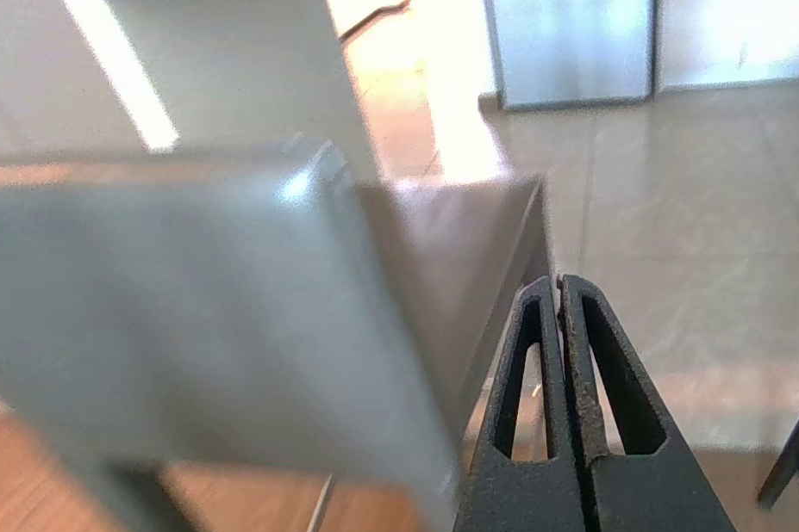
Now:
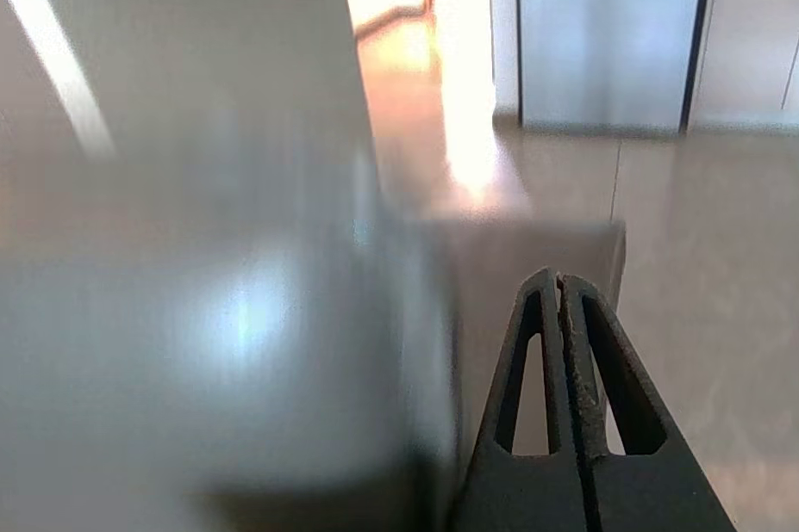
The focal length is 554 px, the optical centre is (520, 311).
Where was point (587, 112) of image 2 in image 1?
[561, 89]
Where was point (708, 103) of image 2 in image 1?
[672, 68]
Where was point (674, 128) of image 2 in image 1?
[643, 94]
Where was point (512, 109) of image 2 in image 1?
[493, 94]
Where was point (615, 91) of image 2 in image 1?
[586, 68]
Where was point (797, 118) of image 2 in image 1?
[757, 72]
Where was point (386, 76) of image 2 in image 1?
[376, 75]
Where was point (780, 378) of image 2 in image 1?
[736, 300]
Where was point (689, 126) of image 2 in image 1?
[657, 91]
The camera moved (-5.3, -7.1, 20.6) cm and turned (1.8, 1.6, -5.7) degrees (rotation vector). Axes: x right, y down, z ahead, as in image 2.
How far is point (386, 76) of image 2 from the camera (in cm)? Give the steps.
Match in image 1: (376, 75)
Lens distortion: small
With the camera's turn undone = (376, 75) rotated by (-1.8, -1.6, 5.7) degrees = (385, 80)
Parallax in y = 80 - 76 = 4 px, too small to triangulate
Depth ≈ 266.6 cm
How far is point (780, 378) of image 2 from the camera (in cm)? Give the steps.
Match in image 1: (736, 300)
Lens distortion: small
With the camera's turn undone = (736, 300) rotated by (-1.8, -1.6, 5.7) degrees = (718, 338)
Parallax in x = 718 - 780 = -62 px
Pixels from centre = 718 - 520 = 198 px
Depth = (focal length · move right - pixels from centre · move ahead) / parallax = (554 · (-5.3) - 198 · 20.6) / (-62) = (-2936.2 - 4078.8) / (-62) = -7015 / (-62) = 113.1 cm
